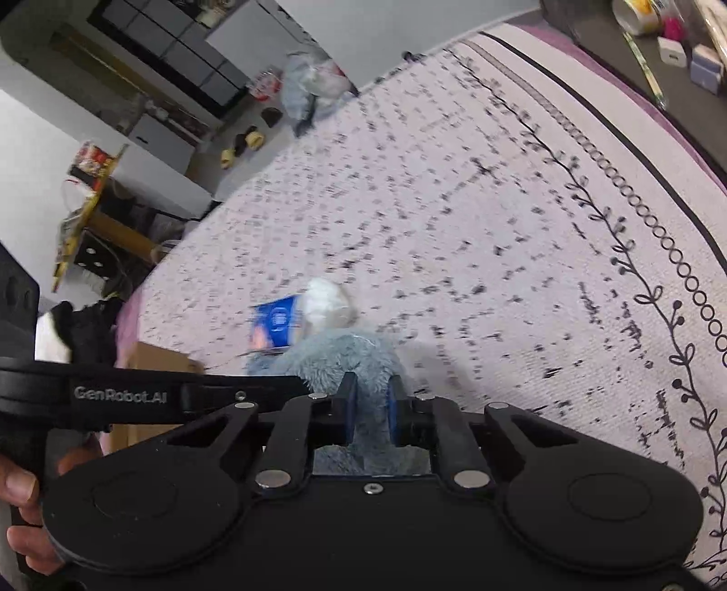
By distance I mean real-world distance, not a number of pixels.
Prompt: How far does pixel (559,145) sit from pixel (543,129)? Roughly is fine.
Response: 0.03 m

Prompt: camera to pixel (143,163) distance pls
Roughly is fine.
Response: 1.48 m

Prompt: I'd like the distance from the camera to pixel (543,129). Roughly is fine.
Response: 0.26 m

Prompt: Give the depth of pixel (469,554) relative to the camera. Roughly is fine.
Response: 0.04 m

Prompt: In terms of distance to the camera, which is greater: pixel (539,329) or pixel (559,145)?
Response: pixel (559,145)

Prompt: Tell me the distance from the camera to pixel (420,156). Roughly is fine.
Response: 0.34 m

